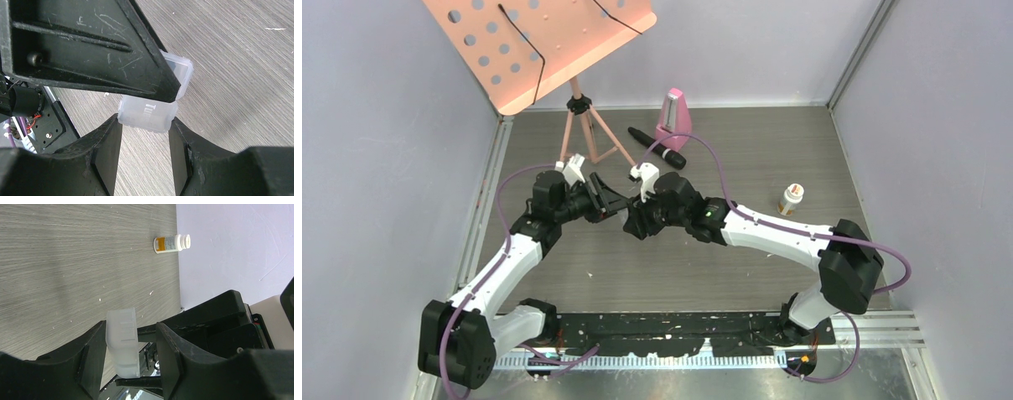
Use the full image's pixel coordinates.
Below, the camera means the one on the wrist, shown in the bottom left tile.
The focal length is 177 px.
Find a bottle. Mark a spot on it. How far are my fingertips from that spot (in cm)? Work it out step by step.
Where the fingertips would meet: pixel (130, 323), depth ≈ 14.9 cm
Bottle: pixel (171, 243), depth ≈ 53.3 cm
Forward = object depth − fingertip depth = 53.3 − 14.9 = 38.4 cm
Right of the fingertips ≈ 11.6 cm
Down from the fingertips ≈ -19.7 cm
Straight-line distance = √(forward² + right² + down²) = √(38.4² + 11.6² + (-19.7)²) = 44.7 cm
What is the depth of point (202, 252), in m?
0.746
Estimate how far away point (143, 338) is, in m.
0.184
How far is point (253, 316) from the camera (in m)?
0.154
